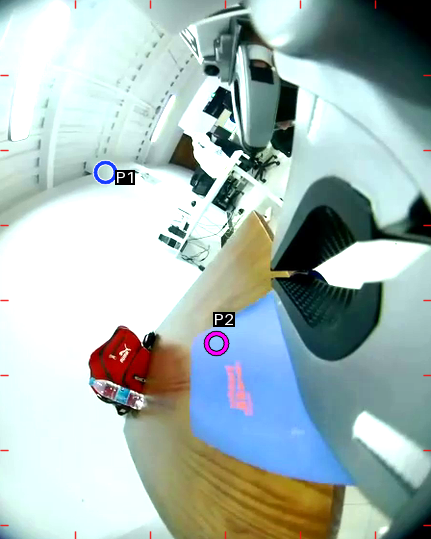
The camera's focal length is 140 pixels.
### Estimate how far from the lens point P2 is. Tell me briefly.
The estimated depth of point P2 from the camera is 0.20 m.

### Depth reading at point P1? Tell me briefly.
The range from the camera to point P1 is 1.77 m.

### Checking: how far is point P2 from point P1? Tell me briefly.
As the crow flies, point P2 to point P1 is 2.94 m.

